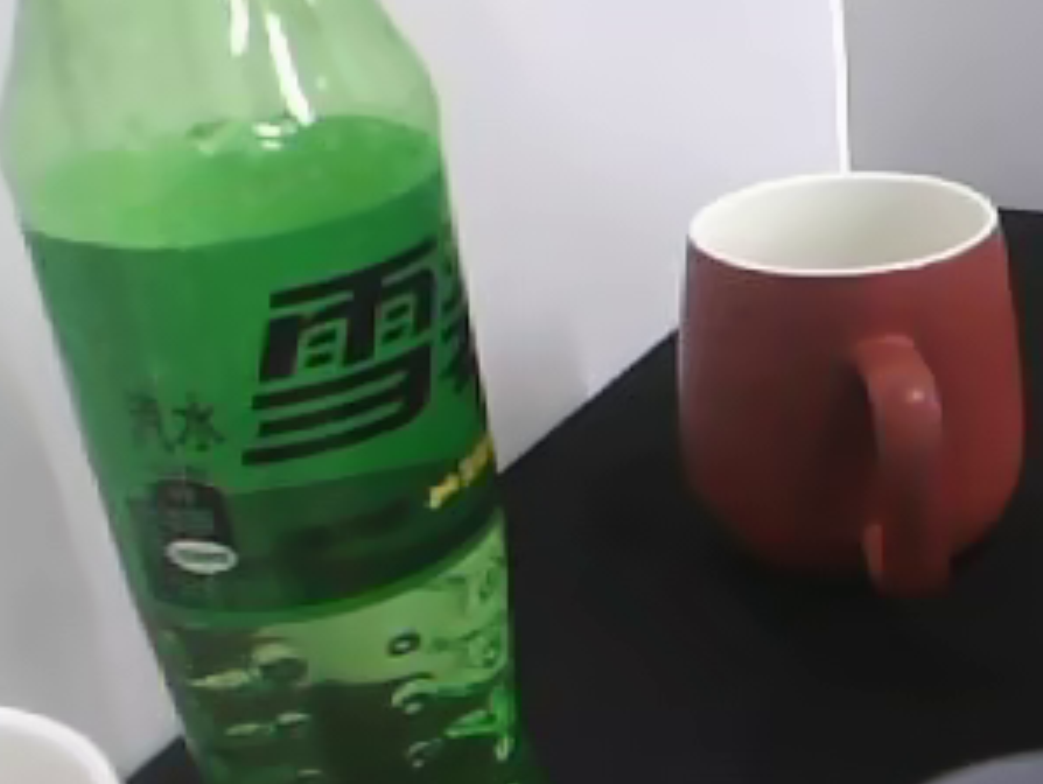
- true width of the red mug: 9 centimetres
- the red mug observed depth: 41 centimetres
